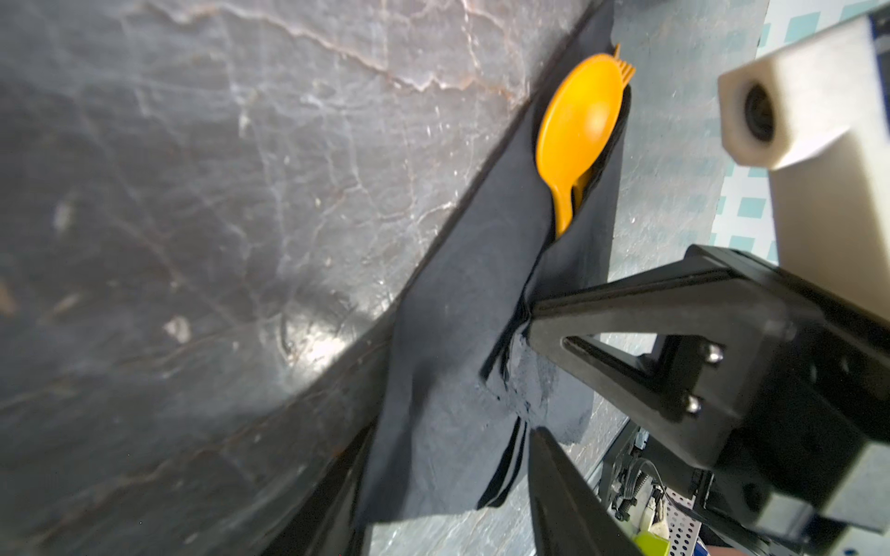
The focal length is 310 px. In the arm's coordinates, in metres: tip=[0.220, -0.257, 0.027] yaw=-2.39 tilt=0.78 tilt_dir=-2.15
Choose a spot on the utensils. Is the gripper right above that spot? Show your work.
Utensils: pixel (577, 125)
Where the gripper would land: (415, 420)
Gap right in the image ~ 0.075 m
Gap up in the image ~ 0.090 m
Image right, in the arm's axes = (cos(yaw), sin(yaw)) = (cos(-2.39), sin(-2.39)) = (-0.731, -0.683)
Image up, in the arm's axes = (-sin(yaw), cos(yaw)) = (0.683, -0.731)
Move = gap right * image right + gap up * image up = 0.075 * (-0.731, -0.683) + 0.090 * (0.683, -0.731) = (0.007, -0.117) m
New position = tip + move = (0.220, -0.257) + (0.007, -0.117) = (0.227, -0.374) m
Distance to move = sqrt(0.007**2 + (-0.117)**2) = 0.117 m
Lined up (within 0.02 m)? 0.117 >= 0.02, so no
